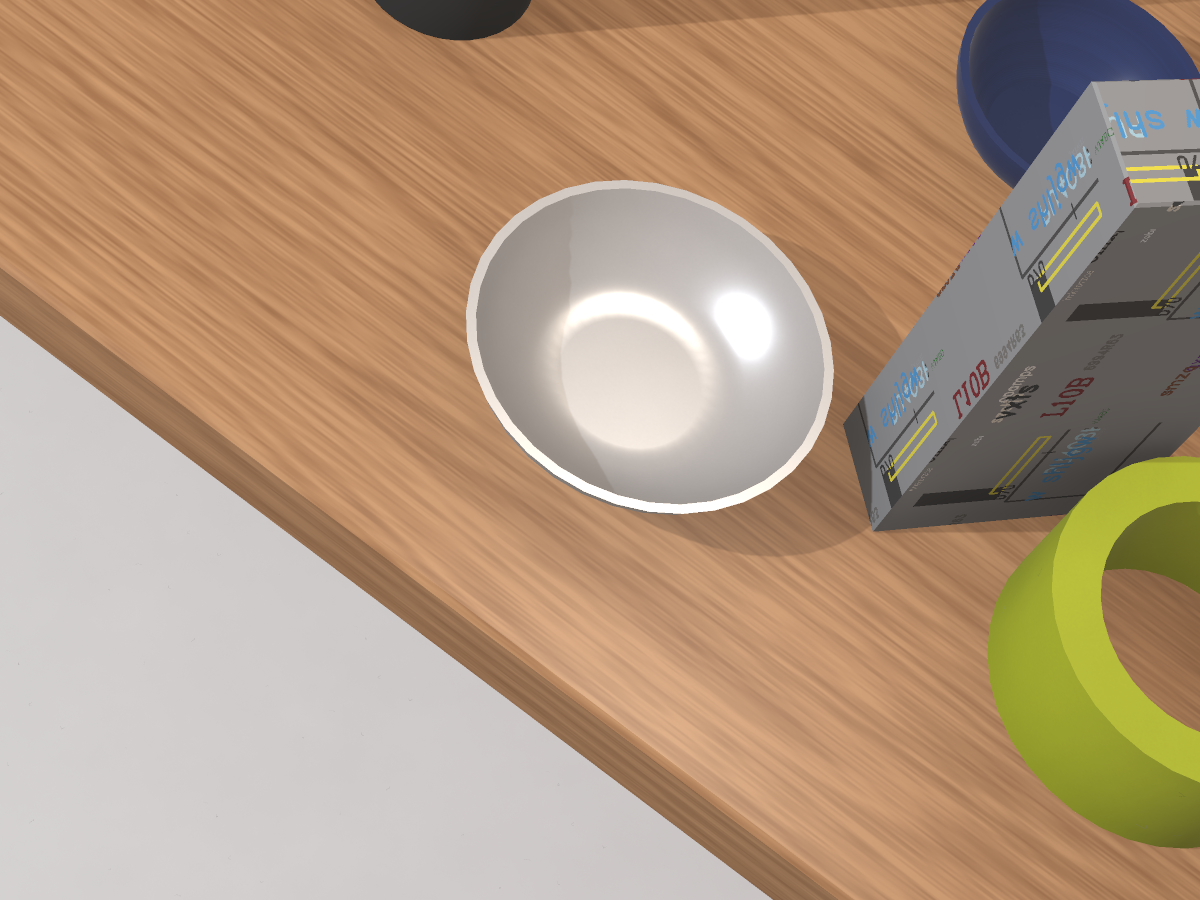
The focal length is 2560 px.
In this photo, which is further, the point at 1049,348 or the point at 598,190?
the point at 598,190

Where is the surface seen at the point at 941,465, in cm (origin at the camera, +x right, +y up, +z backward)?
(9.9, -0.5, -74.5)

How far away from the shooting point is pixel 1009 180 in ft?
2.731

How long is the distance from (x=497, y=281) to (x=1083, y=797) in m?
0.230

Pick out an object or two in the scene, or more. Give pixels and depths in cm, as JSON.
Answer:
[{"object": "bowl", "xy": [649, 347], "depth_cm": 78.7}]

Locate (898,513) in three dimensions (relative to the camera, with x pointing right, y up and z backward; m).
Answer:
(0.090, -0.019, -0.772)

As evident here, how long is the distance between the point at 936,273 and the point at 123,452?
94.1cm

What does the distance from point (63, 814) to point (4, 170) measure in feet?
2.822

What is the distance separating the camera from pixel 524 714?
1661 mm

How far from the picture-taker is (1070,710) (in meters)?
0.729

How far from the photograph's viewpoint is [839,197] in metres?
0.838

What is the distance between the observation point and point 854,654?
760 mm

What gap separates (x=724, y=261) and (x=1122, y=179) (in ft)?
0.612

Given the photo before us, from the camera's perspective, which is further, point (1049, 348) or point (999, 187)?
point (999, 187)

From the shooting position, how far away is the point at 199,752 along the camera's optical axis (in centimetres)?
159.3

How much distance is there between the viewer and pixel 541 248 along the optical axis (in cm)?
77.7

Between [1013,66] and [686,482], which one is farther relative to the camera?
[1013,66]

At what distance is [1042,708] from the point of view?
0.741m
